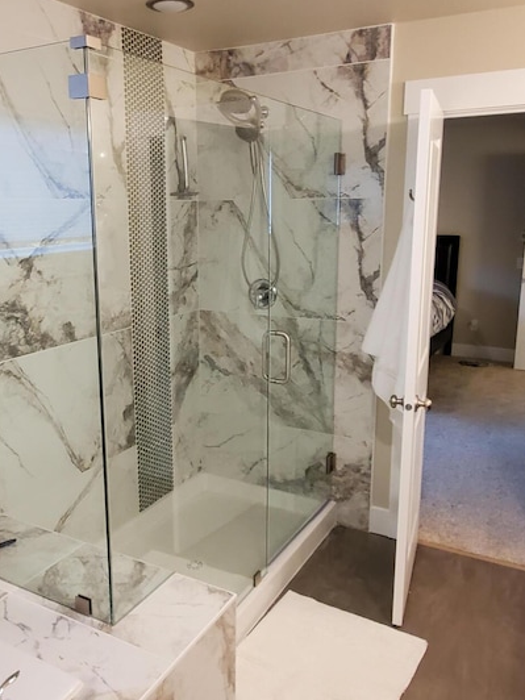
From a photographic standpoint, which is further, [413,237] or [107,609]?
[413,237]

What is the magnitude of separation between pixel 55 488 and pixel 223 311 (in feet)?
4.13

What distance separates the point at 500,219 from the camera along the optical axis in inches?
259

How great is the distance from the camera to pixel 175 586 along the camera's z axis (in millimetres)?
2039

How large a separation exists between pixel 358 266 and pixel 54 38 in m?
1.65

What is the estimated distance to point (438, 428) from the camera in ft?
16.1

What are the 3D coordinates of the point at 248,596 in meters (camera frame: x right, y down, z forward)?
(-0.06, 0.98, 2.56)

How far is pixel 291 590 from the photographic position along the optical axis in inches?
112

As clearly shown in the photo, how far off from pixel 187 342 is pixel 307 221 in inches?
33.4

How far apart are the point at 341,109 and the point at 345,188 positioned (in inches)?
14.1

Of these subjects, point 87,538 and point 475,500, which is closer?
point 87,538

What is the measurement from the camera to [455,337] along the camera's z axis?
6.97m

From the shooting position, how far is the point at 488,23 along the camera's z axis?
8.61 ft

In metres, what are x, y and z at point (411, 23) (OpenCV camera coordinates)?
(0.63, -1.40, 2.76)

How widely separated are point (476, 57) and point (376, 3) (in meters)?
0.50

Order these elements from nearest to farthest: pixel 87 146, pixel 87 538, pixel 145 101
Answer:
1. pixel 87 146
2. pixel 87 538
3. pixel 145 101

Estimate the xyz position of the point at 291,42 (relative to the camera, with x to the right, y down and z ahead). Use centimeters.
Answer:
(13, -145, 299)

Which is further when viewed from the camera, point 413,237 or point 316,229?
point 316,229

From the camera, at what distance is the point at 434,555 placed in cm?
315

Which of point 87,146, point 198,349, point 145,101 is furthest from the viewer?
point 198,349

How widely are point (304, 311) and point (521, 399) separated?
323 centimetres

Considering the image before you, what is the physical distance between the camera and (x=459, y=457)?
4354mm

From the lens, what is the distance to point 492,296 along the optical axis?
673cm
